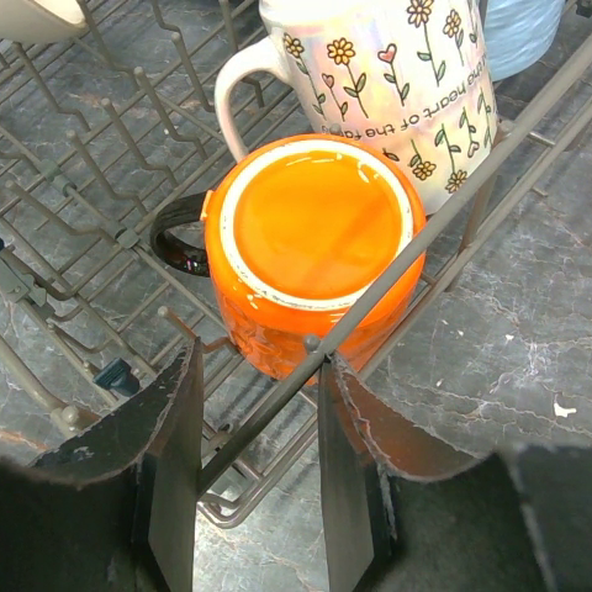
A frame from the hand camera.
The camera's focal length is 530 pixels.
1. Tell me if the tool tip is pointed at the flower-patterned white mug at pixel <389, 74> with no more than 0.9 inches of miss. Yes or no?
No
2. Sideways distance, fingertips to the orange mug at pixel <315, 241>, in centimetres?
2 centimetres right
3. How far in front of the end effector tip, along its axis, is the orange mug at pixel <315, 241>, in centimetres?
6 centimetres
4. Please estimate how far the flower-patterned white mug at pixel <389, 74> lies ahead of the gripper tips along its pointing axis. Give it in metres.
0.13 metres
